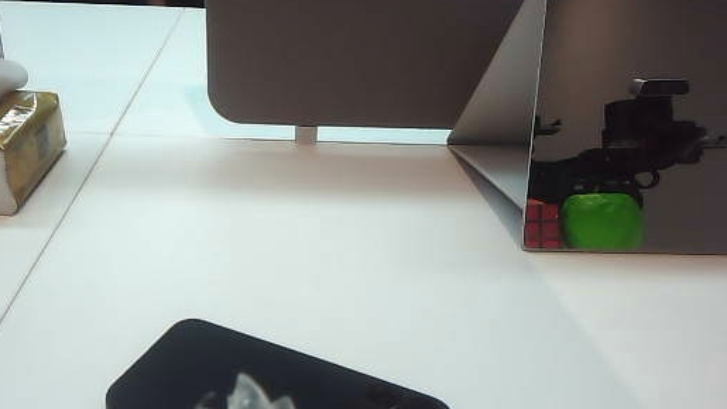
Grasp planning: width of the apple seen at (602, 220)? 4.3cm.
